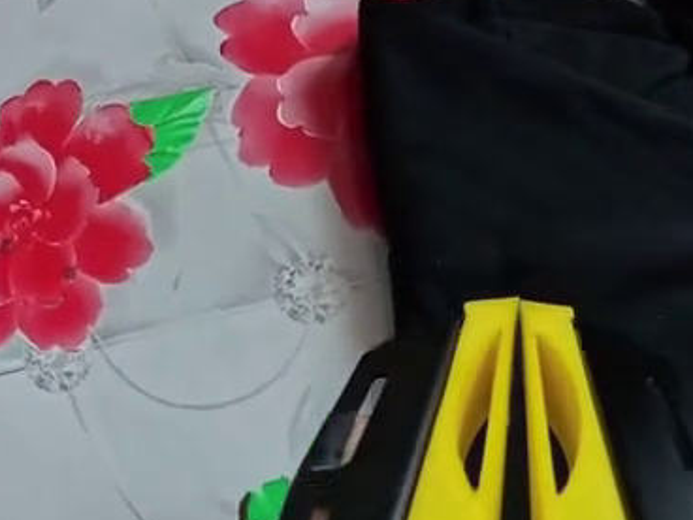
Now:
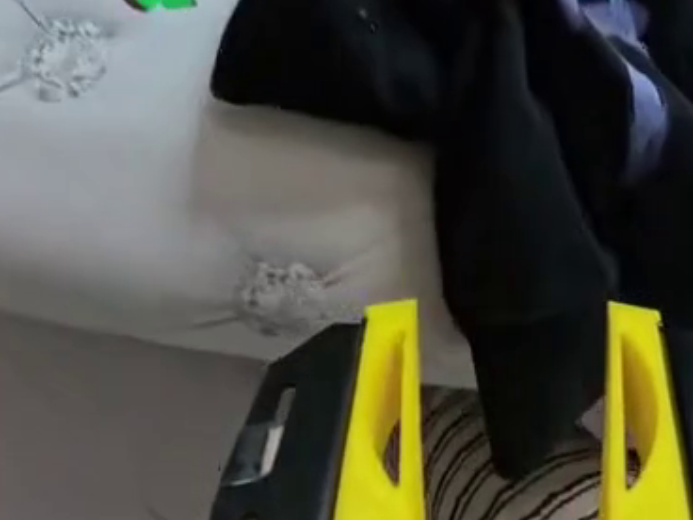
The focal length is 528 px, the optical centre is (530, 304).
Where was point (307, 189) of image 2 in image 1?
out of view
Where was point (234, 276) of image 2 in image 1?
out of view
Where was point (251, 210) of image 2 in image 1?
out of view
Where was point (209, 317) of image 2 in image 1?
out of view
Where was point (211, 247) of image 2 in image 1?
out of view
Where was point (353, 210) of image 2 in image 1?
out of view
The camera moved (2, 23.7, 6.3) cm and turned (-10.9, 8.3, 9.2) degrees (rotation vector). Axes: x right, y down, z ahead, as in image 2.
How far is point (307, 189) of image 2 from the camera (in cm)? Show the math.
Same point in image 1: out of view, so can't triangulate
Depth ≈ 21.1 cm
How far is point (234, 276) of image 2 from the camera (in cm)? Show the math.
Same point in image 1: out of view, so can't triangulate
Depth ≈ 20.3 cm
